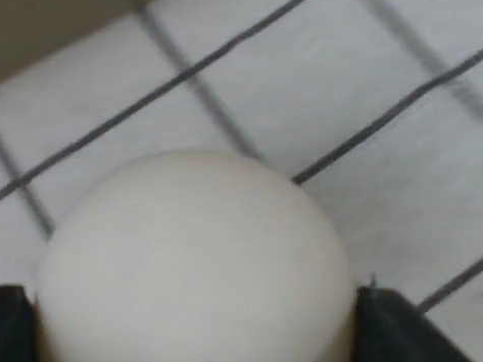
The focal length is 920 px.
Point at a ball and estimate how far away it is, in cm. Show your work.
Pixel: (199, 286)
Edges: (39, 315), (352, 315)
Span in pixels = 352 - 39 = 313 px
Physical span ~ 3.6 cm
Depth = focal length * physical span / span in pixels = 920 * 3.6 / 313 = 10.6 cm
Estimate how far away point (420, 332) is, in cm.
10.1
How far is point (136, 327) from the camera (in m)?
0.099
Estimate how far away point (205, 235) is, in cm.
10.3
